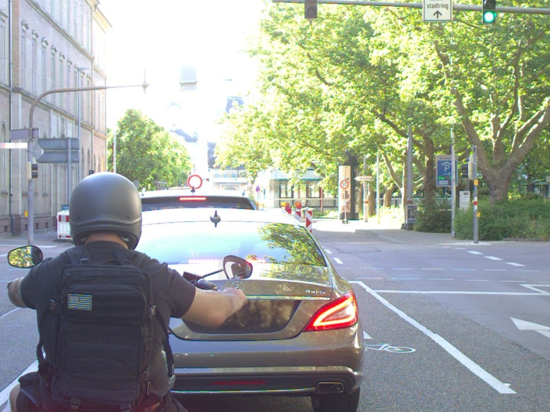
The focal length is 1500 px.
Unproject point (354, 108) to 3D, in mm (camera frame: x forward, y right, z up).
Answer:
(75453, 3992, 4900)

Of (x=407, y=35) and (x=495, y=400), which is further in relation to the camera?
(x=407, y=35)

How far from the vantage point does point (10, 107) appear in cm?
5750

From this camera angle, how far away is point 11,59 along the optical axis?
57.4 meters

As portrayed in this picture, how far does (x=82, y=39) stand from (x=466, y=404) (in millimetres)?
69350

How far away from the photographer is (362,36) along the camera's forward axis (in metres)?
70.4

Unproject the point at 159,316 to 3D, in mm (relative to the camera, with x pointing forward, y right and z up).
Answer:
(4984, -387, -365)

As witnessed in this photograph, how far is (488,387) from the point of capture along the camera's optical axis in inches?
475

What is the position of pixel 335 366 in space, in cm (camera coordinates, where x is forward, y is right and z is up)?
(920, 37, -98)

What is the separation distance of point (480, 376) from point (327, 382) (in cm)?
406

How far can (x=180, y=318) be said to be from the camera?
5.13m

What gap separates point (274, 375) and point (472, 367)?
499 centimetres

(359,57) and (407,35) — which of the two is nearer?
(407,35)

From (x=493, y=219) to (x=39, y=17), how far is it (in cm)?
2103

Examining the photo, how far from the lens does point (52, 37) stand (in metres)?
67.2

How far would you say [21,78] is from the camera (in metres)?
59.8

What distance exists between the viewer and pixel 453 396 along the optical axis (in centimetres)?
1159

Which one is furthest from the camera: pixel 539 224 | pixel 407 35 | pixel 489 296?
pixel 407 35

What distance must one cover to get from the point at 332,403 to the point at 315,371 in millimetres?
866

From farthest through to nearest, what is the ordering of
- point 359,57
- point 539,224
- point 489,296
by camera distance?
1. point 359,57
2. point 539,224
3. point 489,296

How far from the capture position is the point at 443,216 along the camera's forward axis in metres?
71.7

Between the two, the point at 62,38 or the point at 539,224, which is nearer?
the point at 539,224

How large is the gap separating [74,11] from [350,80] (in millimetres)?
14847
